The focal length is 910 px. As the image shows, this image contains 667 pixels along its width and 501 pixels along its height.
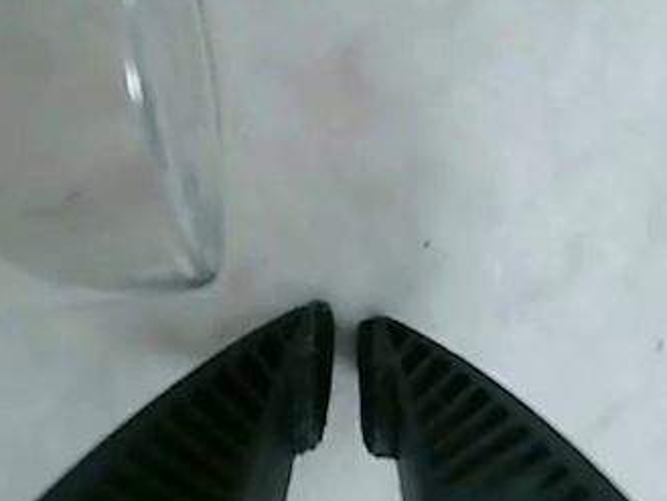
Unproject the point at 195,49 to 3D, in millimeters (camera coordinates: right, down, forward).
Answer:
(-19, -28, 131)

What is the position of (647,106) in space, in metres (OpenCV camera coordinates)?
(0.049, -0.023, 0.139)

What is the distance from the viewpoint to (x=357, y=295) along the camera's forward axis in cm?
14.7

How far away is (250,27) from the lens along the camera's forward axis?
13.2 centimetres

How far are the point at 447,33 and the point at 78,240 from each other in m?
0.062

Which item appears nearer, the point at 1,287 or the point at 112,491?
the point at 112,491

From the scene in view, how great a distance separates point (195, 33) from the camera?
0.130m

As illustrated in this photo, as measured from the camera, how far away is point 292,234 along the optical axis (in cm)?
14.3

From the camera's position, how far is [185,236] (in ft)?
0.455

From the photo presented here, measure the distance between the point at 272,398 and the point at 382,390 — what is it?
0.016 m

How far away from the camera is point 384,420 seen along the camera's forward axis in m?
0.127

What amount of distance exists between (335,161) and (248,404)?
0.134 ft

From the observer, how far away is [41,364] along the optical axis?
14.8 centimetres

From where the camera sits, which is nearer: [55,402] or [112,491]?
[112,491]

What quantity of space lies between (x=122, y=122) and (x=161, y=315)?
3.2cm

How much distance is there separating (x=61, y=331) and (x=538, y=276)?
0.249ft

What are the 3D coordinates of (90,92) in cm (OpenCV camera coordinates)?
(-3.3, -2.2, 12.9)

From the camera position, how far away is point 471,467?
0.103m

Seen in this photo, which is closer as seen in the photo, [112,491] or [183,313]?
[112,491]

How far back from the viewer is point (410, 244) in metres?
0.145

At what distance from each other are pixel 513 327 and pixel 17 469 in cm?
8.4
